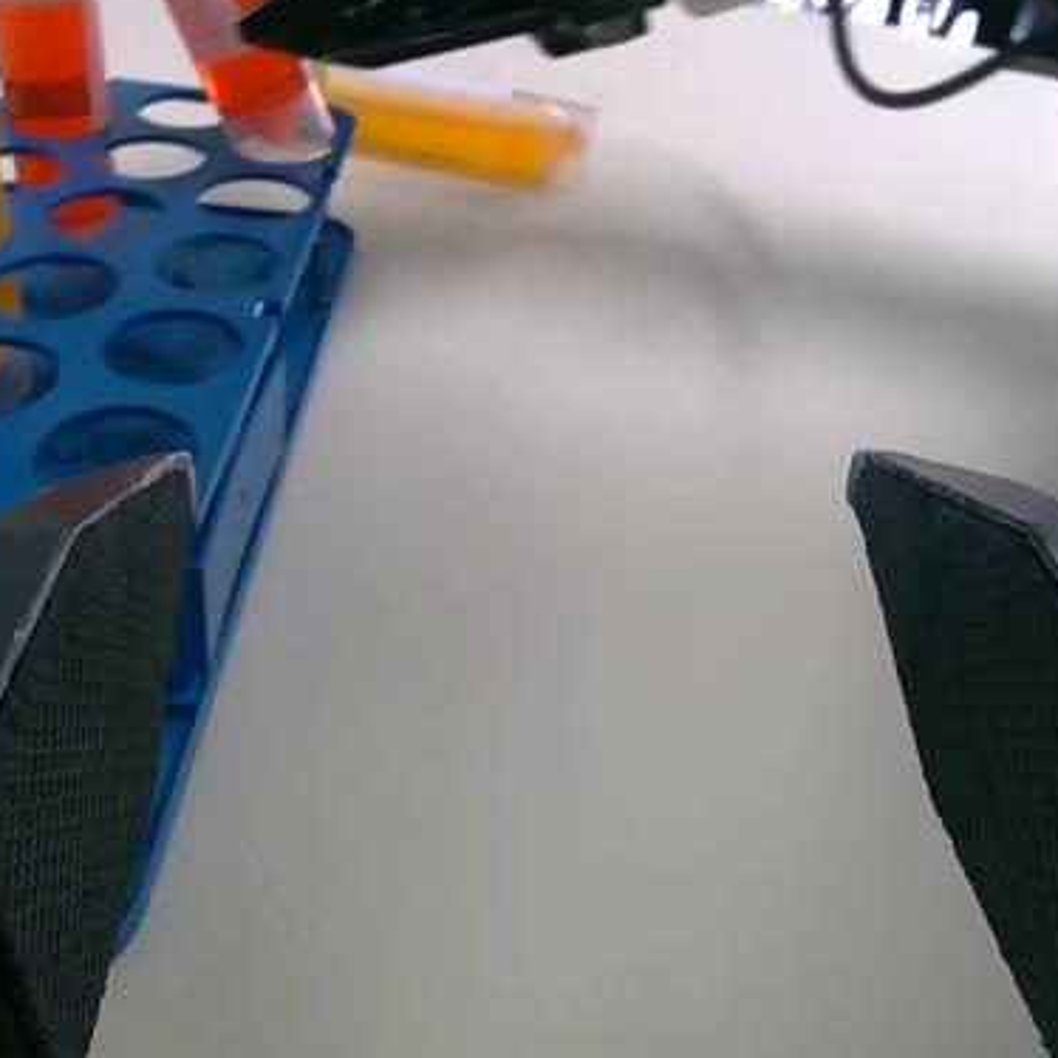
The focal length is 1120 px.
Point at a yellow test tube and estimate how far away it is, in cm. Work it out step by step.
Position in the image: (437, 125)
Opposite edges: (446, 170), (459, 86)
Apparent size = sqrt((459 - 446)^2 + (170 - 86)^2) = 85 px
True size: about 3.1 cm
Distance from the camera = focal length * true size / apparent size = 1120 * 3.1 / 85 = 40.8 cm
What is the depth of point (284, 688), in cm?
21.3
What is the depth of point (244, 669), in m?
0.22
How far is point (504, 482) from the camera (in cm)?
26.8
